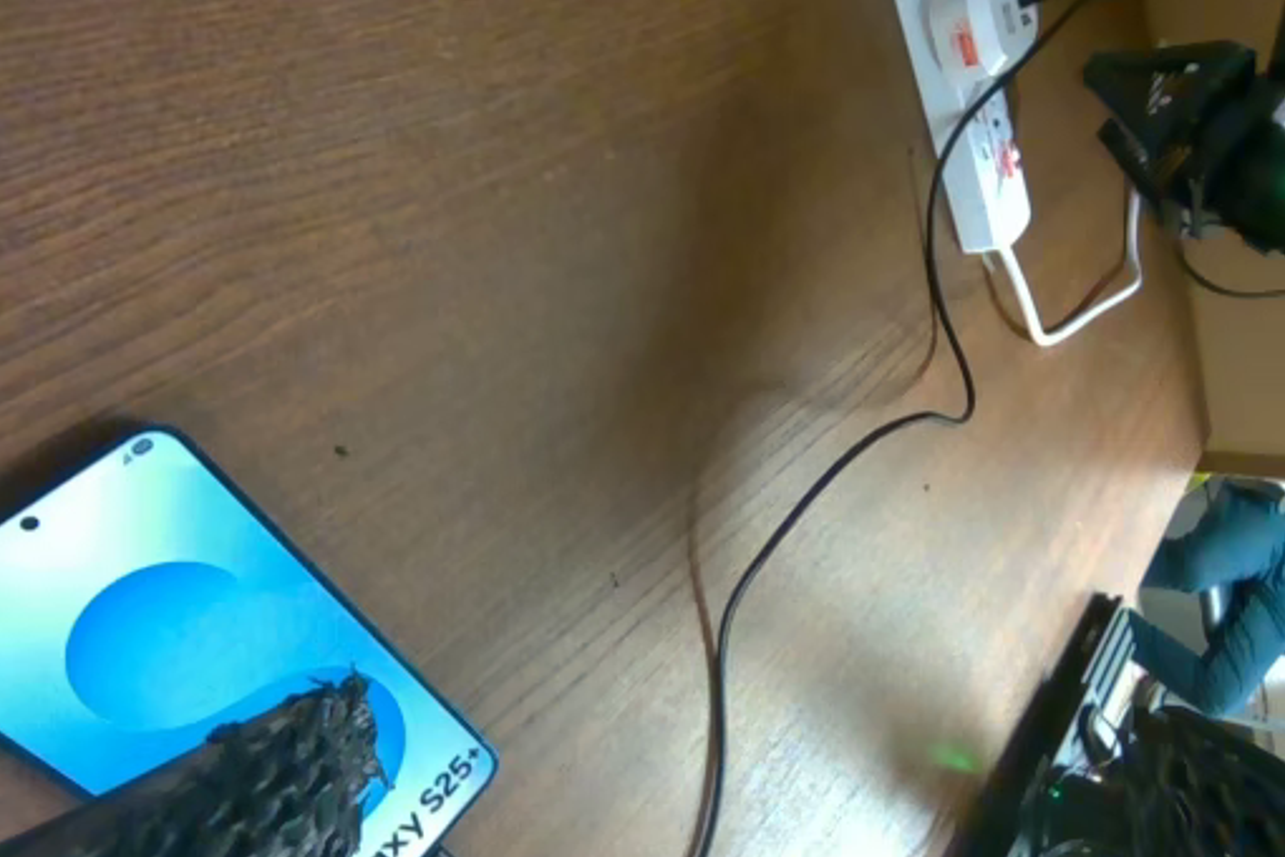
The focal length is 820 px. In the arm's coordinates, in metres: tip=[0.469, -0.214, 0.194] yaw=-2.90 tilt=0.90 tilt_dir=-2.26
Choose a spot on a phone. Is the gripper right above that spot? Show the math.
Phone: pixel (147, 613)
Going straight down, the gripper lands at: (273, 581)
Offset right in the picture ~ -0.029 m
Offset up in the picture ~ -0.006 m
Picture right, in the arm's axes = (cos(yaw), sin(yaw)) = (cos(-2.90), sin(-2.90)) = (-0.971, -0.239)
Picture up, in the arm's axes = (-sin(yaw), cos(yaw)) = (0.239, -0.971)
Move = offset right * picture right + offset up * picture up = -0.029 * (-0.971, -0.239) + (-0.006) * (0.239, -0.971) = (0.027, 0.013) m
Goal = tip + move = (0.469, -0.214) + (0.027, 0.013) = (0.496, -0.201) m
Distance to move = sqrt(0.027**2 + 0.013**2) = 0.030 m
Lined up (within 0.02 m)? 0.030 >= 0.02, so no
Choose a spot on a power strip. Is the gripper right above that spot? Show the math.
Power strip: pixel (958, 39)
Going straight down, the gripper lands at: (273, 581)
Offset right in the picture ~ 0.306 m
Offset up in the picture ~ 0.265 m
Picture right, in the arm's axes = (cos(yaw), sin(yaw)) = (cos(-2.90), sin(-2.90)) = (-0.971, -0.239)
Picture up, in the arm's axes = (-sin(yaw), cos(yaw)) = (0.239, -0.971)
Move = offset right * picture right + offset up * picture up = 0.306 * (-0.971, -0.239) + 0.265 * (0.239, -0.971) = (-0.234, -0.330) m
Goal = tip + move = (0.469, -0.214) + (-0.234, -0.330) = (0.235, -0.544) m
Distance to move = sqrt((-0.234)**2 + (-0.330)**2) = 0.405 m
Lined up (within 0.02 m)? 0.405 >= 0.02, so no
